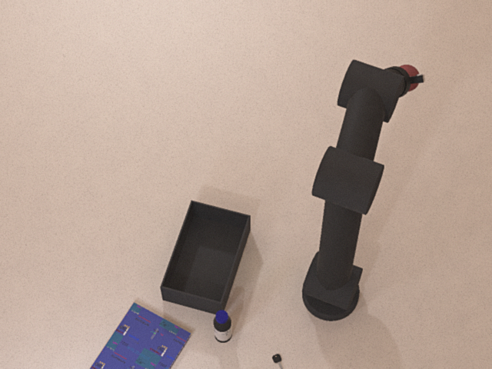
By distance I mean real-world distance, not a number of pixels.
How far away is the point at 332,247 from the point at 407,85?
42.8 centimetres

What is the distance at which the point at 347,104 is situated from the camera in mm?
2413

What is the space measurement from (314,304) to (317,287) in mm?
87

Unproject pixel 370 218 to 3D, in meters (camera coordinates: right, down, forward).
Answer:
(0.326, 0.090, 2.893)

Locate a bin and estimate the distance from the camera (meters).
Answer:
(206, 257), 2.841 meters

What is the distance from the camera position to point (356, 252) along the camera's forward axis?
2.847m

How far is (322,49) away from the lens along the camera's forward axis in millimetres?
3151

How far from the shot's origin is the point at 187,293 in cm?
270.8

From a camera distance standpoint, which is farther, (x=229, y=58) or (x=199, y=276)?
(x=229, y=58)

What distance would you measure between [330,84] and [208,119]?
1.181 feet

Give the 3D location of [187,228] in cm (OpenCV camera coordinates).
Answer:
(-15.1, 11.5, 286.2)

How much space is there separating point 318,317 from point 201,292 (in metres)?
0.304

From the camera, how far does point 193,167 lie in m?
2.972

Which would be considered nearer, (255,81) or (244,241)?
(244,241)

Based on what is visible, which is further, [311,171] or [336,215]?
[311,171]

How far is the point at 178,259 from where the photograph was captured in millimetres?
2839

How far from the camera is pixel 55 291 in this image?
280.3 cm

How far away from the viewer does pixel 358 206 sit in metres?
2.232
